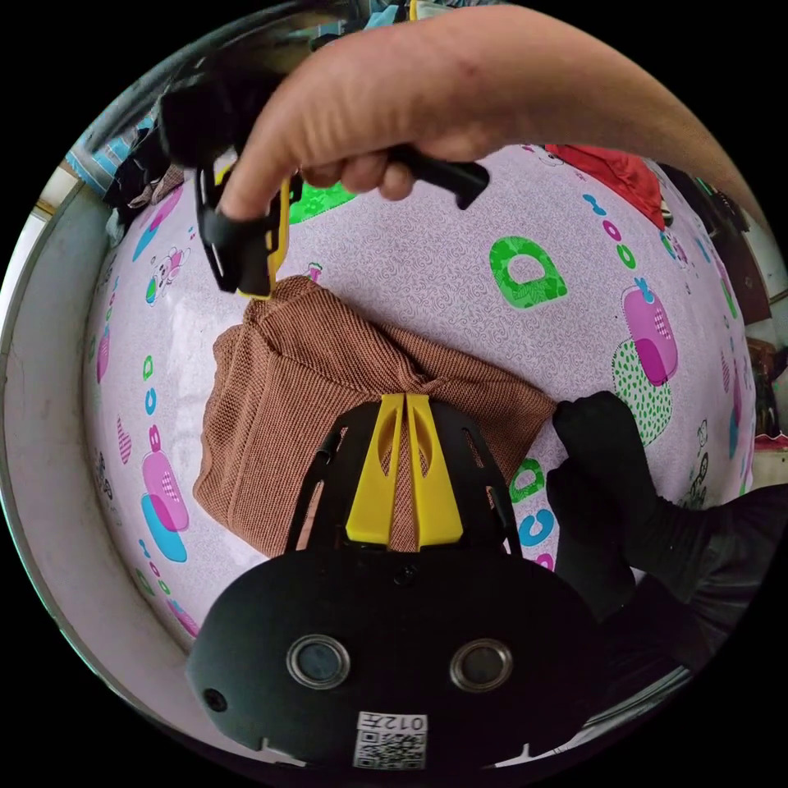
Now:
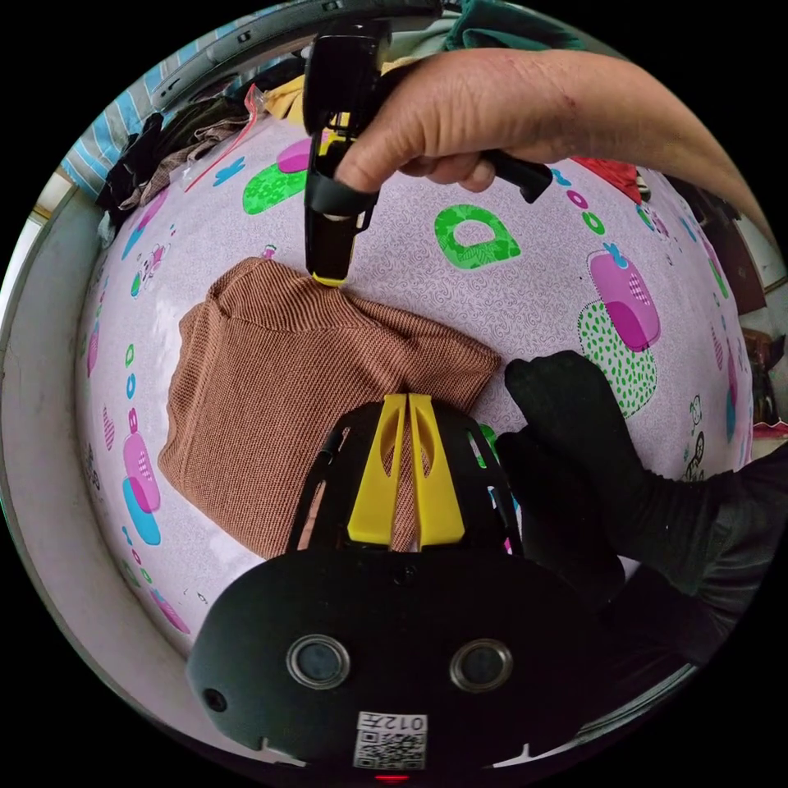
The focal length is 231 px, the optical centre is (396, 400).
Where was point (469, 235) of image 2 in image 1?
[522, 272]
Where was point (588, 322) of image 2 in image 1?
[621, 360]
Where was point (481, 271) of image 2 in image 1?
[534, 310]
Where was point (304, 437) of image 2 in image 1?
hidden
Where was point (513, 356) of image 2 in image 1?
[560, 397]
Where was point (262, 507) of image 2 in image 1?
hidden
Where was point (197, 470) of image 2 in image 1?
[249, 507]
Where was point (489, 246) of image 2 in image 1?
[540, 284]
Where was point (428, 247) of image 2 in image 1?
[485, 282]
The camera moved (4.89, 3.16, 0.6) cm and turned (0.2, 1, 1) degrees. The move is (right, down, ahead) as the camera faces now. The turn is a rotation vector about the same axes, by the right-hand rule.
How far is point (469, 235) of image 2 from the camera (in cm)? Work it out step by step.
In image 1: (522, 272)
Lens distortion: too large to triangulate
Estimated depth ≈ 18.9 cm
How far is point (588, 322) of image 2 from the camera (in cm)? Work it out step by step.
In image 1: (621, 360)
Lens distortion: too large to triangulate
Estimated depth ≈ 17.8 cm
